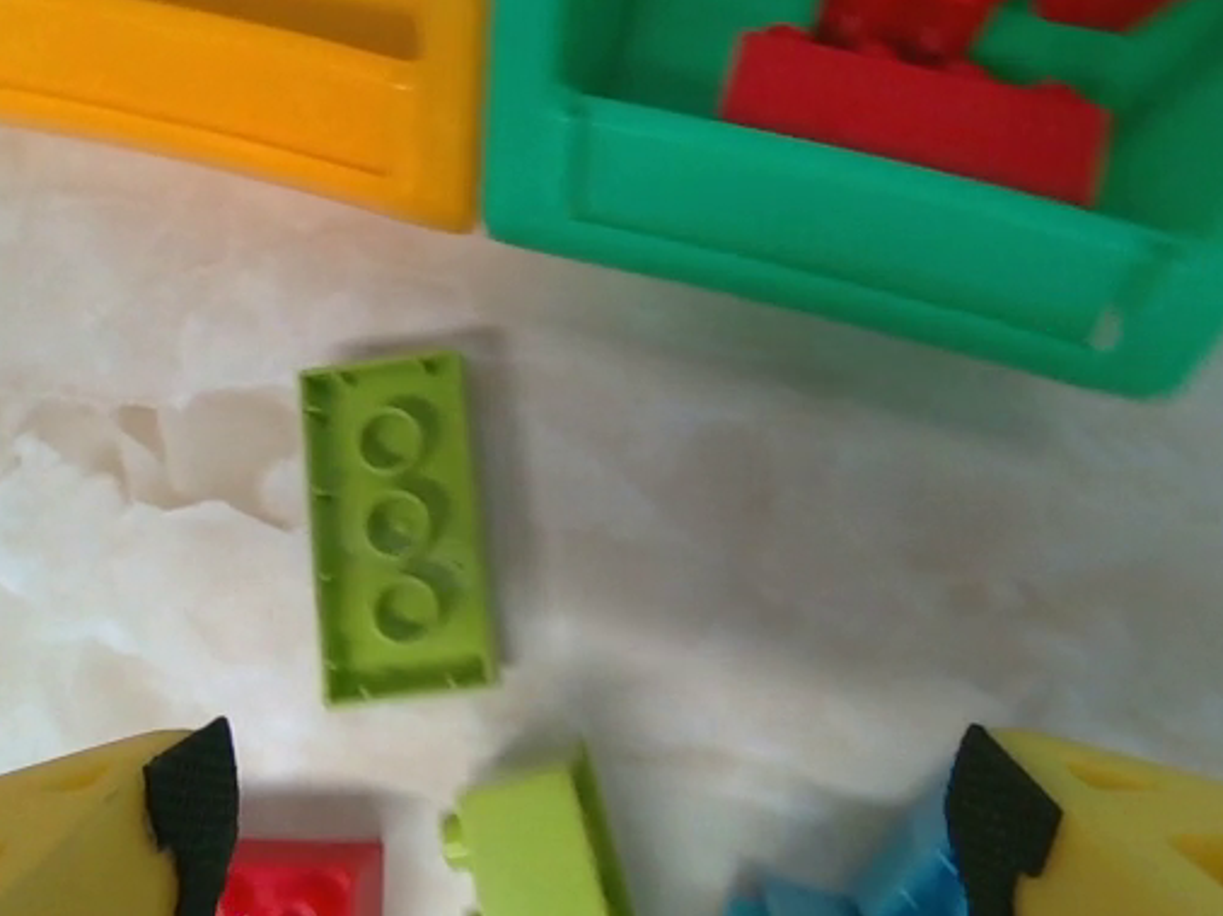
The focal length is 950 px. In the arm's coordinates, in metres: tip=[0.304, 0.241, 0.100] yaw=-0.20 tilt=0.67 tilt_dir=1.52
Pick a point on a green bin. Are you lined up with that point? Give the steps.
Green bin: at (827, 216)
Going straight down, the gripper lands at: (640, 702)
Offset right in the image ≈ 0.034 m
Offset up in the image ≈ 0.078 m
Image right, in the arm's axes = (cos(yaw), sin(yaw)) = (cos(-0.20), sin(-0.20)) = (0.980, -0.199)
Image up, in the arm's axes = (-sin(yaw), cos(yaw)) = (0.199, 0.980)
Move = offset right × image right + offset up × image up = 0.034 × (0.980, -0.199) + 0.078 × (0.199, 0.980) = (0.049, 0.070) m
New position = tip + move = (0.304, 0.241) + (0.049, 0.070) = (0.353, 0.311) m
Distance to move = √(0.049² + 0.070²) = 0.085 m
Lined up (within 0.02 m)? 0.085 ≥ 0.02, so no
